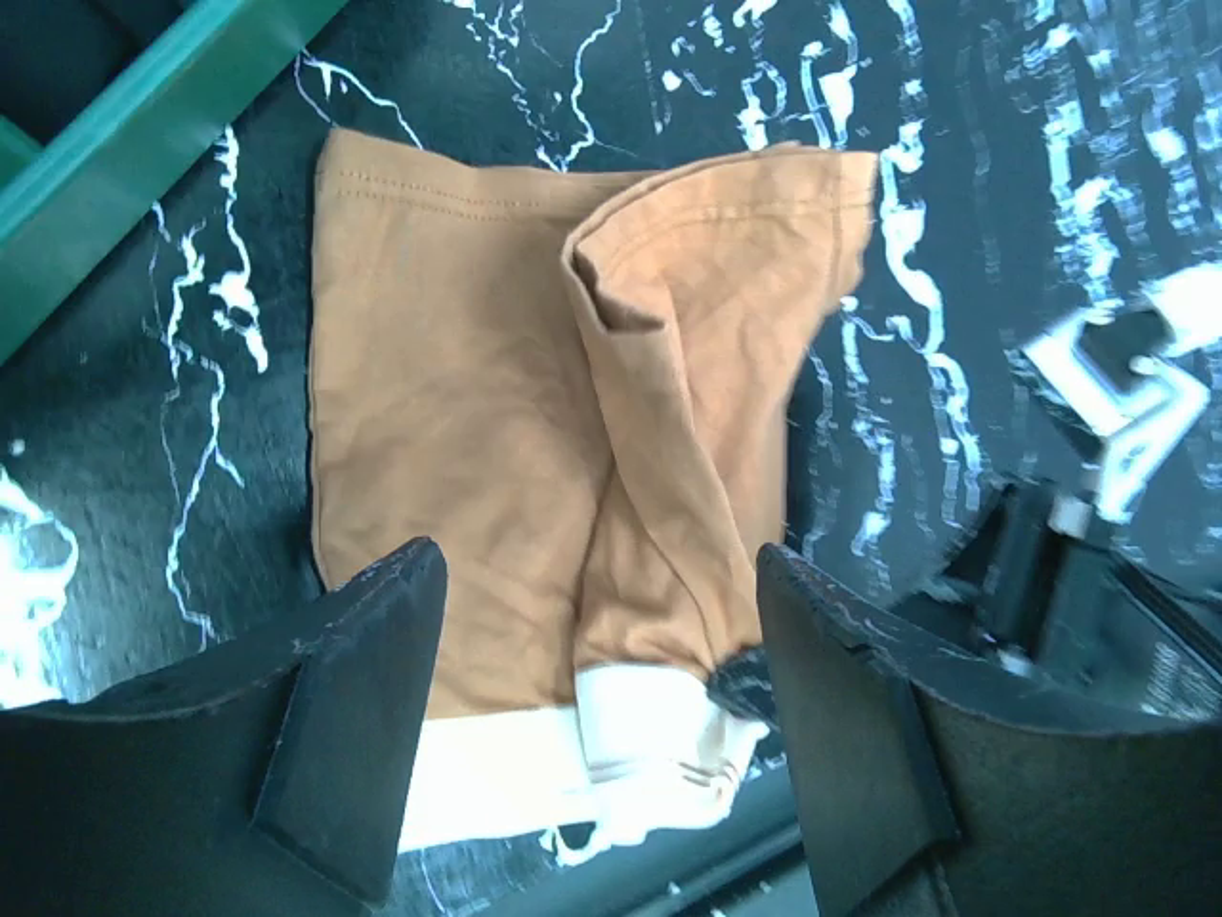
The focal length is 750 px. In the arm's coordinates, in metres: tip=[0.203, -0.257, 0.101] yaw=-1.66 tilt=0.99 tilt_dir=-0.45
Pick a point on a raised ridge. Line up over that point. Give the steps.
Raised ridge: at (659, 476)
Where the gripper would land: (468, 535)
Gap right in the picture ≈ 0.055 m
Gap up in the picture ≈ 0.019 m
Picture right, in the arm's axes = (cos(yaw), sin(yaw)) = (cos(-1.66), sin(-1.66)) = (-0.089, -0.996)
Picture up, in the arm's axes = (-sin(yaw), cos(yaw)) = (0.996, -0.089)
Move = gap right · picture right + gap up · picture up = 0.055 · (-0.089, -0.996) + 0.019 · (0.996, -0.089) = (0.014, -0.056) m
Target = tip + move = (0.203, -0.257) + (0.014, -0.056) = (0.217, -0.313) m
Distance to move = √(0.014² + (-0.056)²) = 0.058 m
Already lined up (within 0.02 m)? 0.058 ≥ 0.02, so no
